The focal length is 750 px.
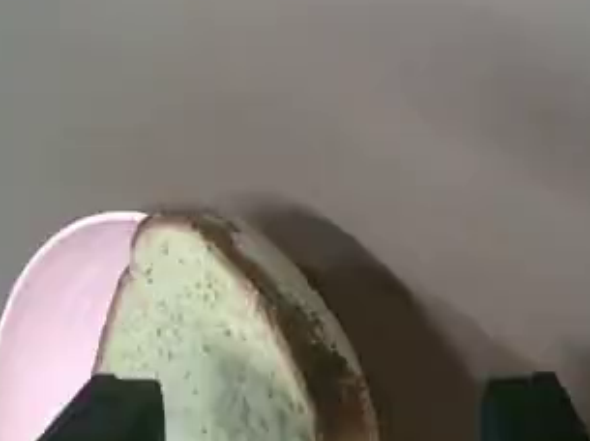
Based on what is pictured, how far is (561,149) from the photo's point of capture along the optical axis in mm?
185

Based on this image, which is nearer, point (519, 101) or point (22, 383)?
point (519, 101)

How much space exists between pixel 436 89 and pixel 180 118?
107 mm

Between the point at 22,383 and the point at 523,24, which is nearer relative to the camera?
the point at 523,24

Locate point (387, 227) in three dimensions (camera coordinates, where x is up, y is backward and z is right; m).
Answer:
(-0.002, -0.223, 0.028)

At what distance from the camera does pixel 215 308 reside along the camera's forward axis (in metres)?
0.20

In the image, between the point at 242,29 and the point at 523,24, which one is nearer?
the point at 523,24

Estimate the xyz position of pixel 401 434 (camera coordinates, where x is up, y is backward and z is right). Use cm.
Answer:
(-6.4, -22.8, 3.2)

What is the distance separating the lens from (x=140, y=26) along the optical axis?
0.29 metres

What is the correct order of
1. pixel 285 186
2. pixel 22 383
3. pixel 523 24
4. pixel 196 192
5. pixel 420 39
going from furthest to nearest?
1. pixel 22 383
2. pixel 196 192
3. pixel 285 186
4. pixel 420 39
5. pixel 523 24

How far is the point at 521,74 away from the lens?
190mm

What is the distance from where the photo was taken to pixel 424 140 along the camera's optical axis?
21.1 centimetres

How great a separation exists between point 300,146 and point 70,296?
118 millimetres

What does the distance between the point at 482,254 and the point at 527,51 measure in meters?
0.06

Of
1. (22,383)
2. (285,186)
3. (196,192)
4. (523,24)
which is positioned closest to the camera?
(523,24)

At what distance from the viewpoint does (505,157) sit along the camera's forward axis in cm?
19.6

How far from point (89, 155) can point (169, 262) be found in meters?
0.12

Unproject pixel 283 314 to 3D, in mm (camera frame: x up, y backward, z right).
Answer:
(-22, -184, -2)

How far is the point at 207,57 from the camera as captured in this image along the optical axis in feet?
0.87

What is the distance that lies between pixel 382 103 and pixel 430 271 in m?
0.05

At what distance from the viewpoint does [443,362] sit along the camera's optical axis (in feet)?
0.71

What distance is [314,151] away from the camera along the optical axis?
23.8 centimetres

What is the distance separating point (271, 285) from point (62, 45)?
0.604 ft
